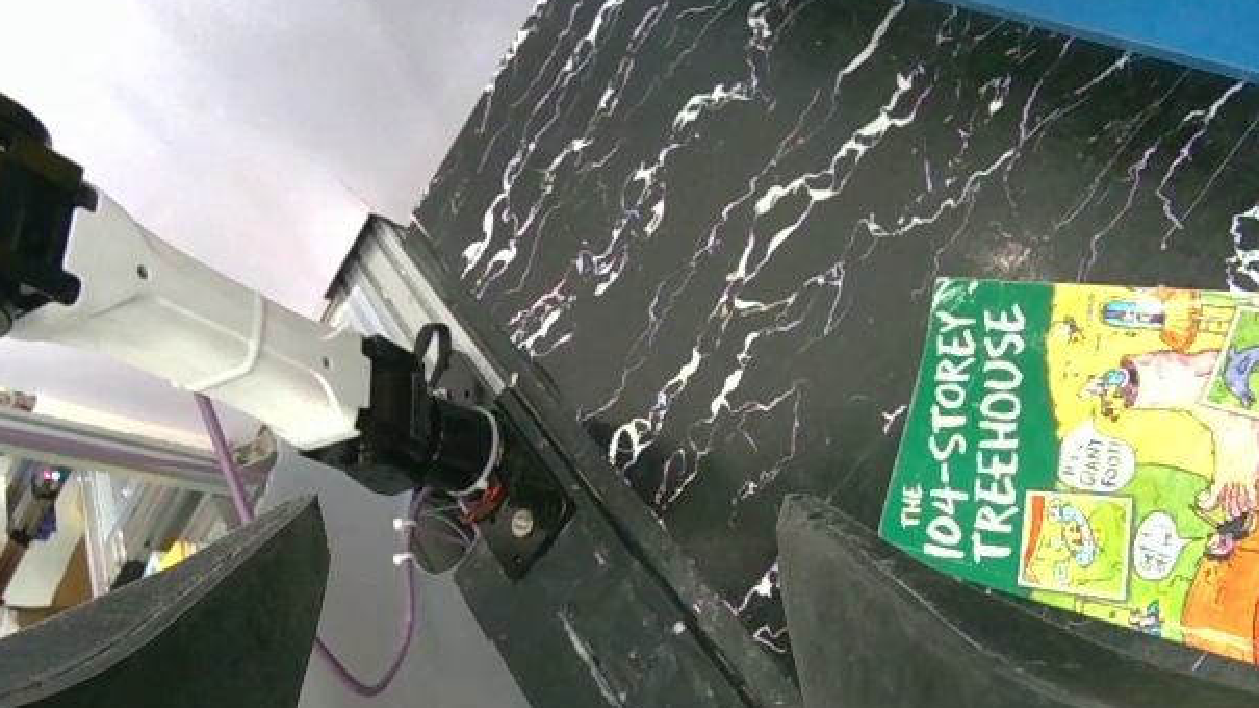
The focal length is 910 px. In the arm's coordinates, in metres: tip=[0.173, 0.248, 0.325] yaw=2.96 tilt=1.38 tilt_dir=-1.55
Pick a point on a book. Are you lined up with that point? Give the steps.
Book: at (1168, 465)
Where the gripper would land if it went straight down: (1099, 668)
Error right in the picture ≈ 0.047 m
Error up in the picture ≈ 0.067 m
Picture right, in the arm's axes = (cos(yaw), sin(yaw)) = (cos(2.96), sin(2.96)) = (-0.984, 0.181)
Picture up, in the arm's axes = (-sin(yaw), cos(yaw)) = (-0.181, -0.984)
Move = error right × picture right + error up × picture up = 0.047 × (-0.984, 0.181) + 0.067 × (-0.181, -0.984) = (-0.058, -0.057) m
New position = tip + move = (0.173, 0.248) + (-0.058, -0.057) = (0.115, 0.191) m
Length of the move = √((-0.058)² + (-0.057)²) = 0.081 m
Lined up (within 0.02 m)? 0.081 ≥ 0.02, so no
